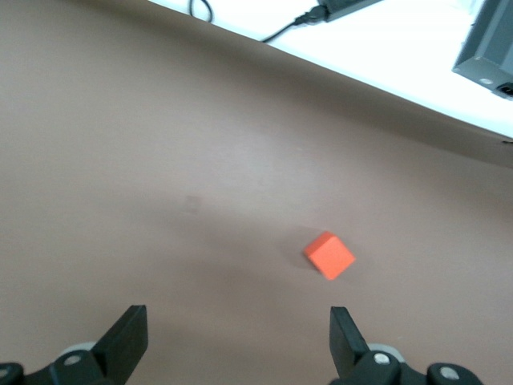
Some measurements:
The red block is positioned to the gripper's right.
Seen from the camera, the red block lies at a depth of 0.47 m.
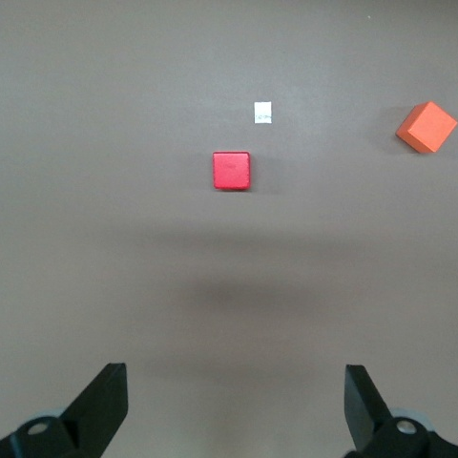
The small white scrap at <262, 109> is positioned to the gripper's right.
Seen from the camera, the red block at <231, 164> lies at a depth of 0.50 m.
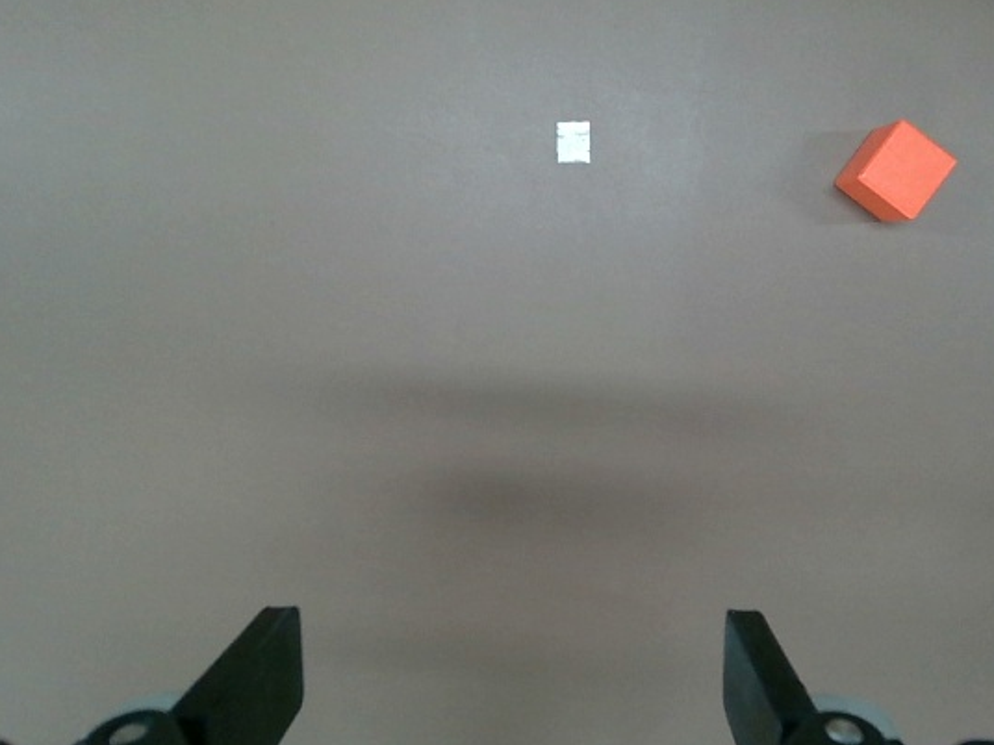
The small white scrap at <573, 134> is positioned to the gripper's right.
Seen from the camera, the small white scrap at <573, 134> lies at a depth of 0.53 m.
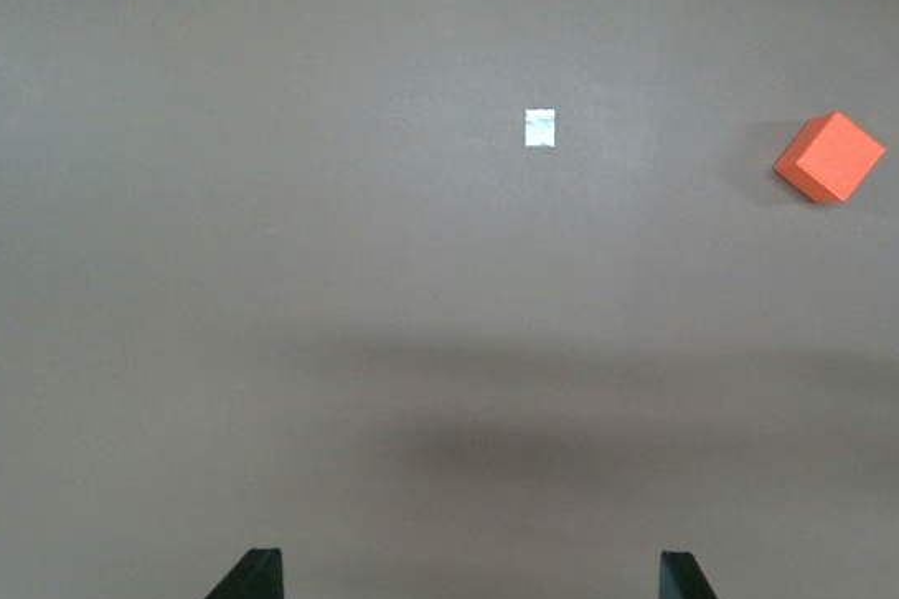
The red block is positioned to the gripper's right.
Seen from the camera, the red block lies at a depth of 0.48 m.
